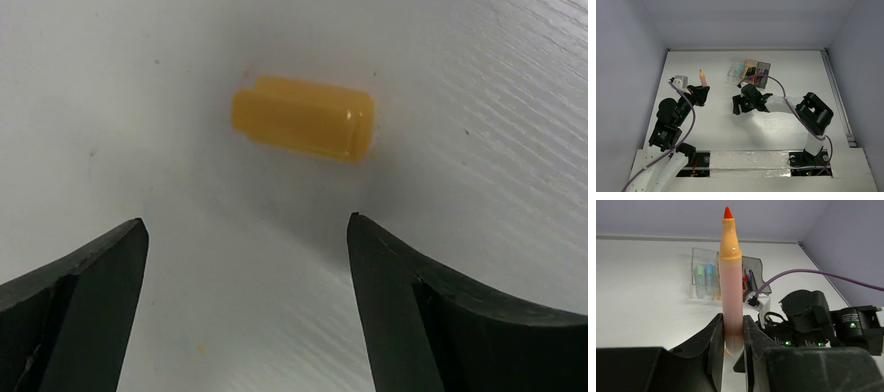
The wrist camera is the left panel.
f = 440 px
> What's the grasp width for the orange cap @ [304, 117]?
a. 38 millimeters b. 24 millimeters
b
